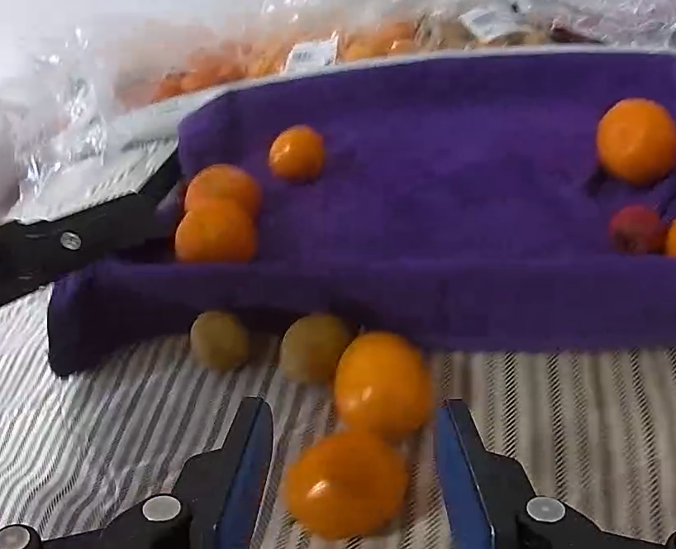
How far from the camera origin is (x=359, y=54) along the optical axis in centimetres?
38.6

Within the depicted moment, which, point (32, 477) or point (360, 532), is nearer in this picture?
point (360, 532)

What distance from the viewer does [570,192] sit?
215 mm

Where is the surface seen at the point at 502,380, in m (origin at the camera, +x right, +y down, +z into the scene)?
(0.058, 0.037, 0.170)

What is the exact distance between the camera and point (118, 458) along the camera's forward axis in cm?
18.7

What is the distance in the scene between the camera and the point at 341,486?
0.439ft

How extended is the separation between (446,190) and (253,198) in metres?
0.103

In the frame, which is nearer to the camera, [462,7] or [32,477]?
[32,477]

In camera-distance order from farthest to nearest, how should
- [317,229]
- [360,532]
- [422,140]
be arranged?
[422,140]
[317,229]
[360,532]

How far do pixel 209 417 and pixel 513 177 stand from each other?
7.11 inches

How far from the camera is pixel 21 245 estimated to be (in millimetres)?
111

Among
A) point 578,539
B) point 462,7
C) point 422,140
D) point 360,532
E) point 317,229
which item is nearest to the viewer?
point 578,539

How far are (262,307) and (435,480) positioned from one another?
0.095m

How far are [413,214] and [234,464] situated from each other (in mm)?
174

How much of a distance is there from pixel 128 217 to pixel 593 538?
0.163 metres

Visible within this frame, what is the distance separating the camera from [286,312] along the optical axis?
0.652 feet

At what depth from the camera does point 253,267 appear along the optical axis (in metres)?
0.196

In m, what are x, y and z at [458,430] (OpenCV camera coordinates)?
(0.025, 0.032, 0.100)

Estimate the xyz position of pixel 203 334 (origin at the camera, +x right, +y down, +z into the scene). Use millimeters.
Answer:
(-54, 24, 200)

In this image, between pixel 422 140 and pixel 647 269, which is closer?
pixel 647 269

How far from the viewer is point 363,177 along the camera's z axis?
280mm

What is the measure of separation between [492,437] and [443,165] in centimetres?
15.7

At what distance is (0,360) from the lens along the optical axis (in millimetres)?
261
